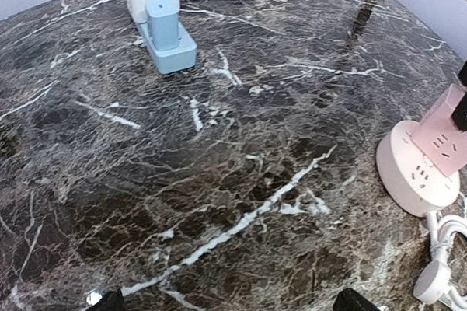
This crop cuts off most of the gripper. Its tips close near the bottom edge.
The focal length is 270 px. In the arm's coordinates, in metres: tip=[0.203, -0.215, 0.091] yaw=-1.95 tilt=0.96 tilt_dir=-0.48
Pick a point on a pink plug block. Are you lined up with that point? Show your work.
Pink plug block: pixel (450, 147)
Spot straight below the gripper: (216, 309)
Gap right in the picture ≈ 0.209 m
Gap up in the picture ≈ 0.109 m
Picture right, in the arm's axes = (cos(yaw), sin(yaw)) = (cos(-1.95), sin(-1.95)) = (-0.370, -0.929)
Picture up, in the arm's axes = (-sin(yaw), cos(yaw)) = (0.929, -0.370)
Move = gap right · picture right + gap up · picture up = 0.209 · (-0.370, -0.929) + 0.109 · (0.929, -0.370) = (0.024, -0.234) m
Goal = tip + move = (0.203, -0.215) + (0.024, -0.234) = (0.227, -0.449) m
Length of the move = √(0.024² + (-0.234)²) = 0.235 m
Lined up (within 0.02 m)? 0.235 ≥ 0.02, so no
